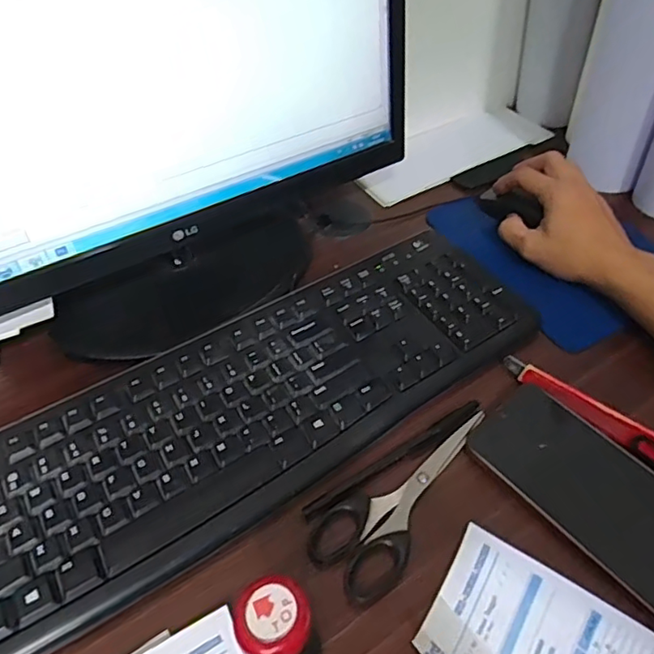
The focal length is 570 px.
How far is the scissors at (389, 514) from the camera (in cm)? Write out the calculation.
Edges: (306, 553), (484, 412)
Physical size across the view ≈ 14.7 cm
Size in pixels = √((484 - 306)² + (553 - 412)²) = 227 px
Distance from the camera = focal length × physical size / size in pixels = 570 × 14.7 / 227 = 36.9 cm
